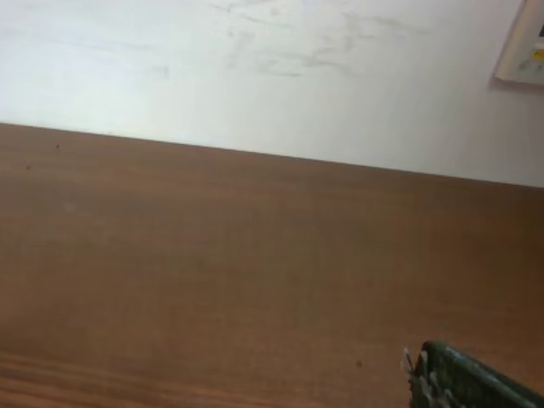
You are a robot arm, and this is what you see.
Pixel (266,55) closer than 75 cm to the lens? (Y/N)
Y.
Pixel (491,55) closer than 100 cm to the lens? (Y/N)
Y.
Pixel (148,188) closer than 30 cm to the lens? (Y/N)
N.
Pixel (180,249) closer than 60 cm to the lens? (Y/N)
Y.
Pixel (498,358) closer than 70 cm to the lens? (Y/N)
Y.
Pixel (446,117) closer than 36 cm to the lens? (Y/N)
N.
